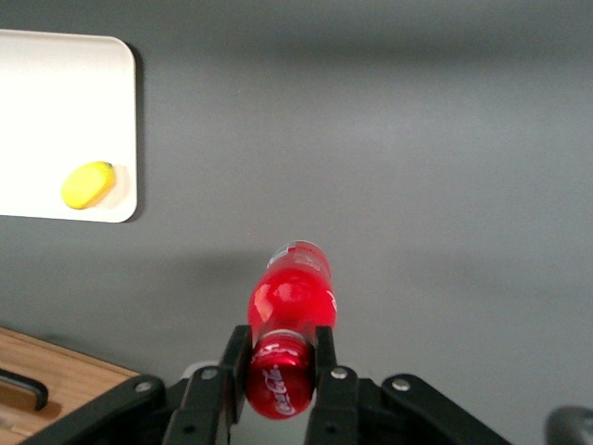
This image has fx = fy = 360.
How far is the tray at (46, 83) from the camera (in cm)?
52.2
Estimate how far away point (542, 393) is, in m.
0.587
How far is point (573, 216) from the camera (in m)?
0.536
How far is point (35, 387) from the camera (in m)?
0.458
